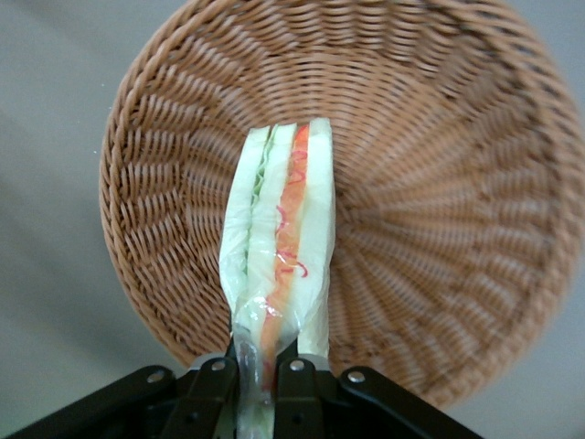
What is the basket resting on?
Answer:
A plain grey surface.
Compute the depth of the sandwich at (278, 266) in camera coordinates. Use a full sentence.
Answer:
The z-distance from the camera to the sandwich at (278, 266) is 148 millimetres.
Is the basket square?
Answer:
No, it's round.
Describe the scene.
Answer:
A black gripper holds a wrapped sandwich with green and orange-red fillings by its clear wrapper. Behind it is a round, brown woven basket on a plain grey surface.
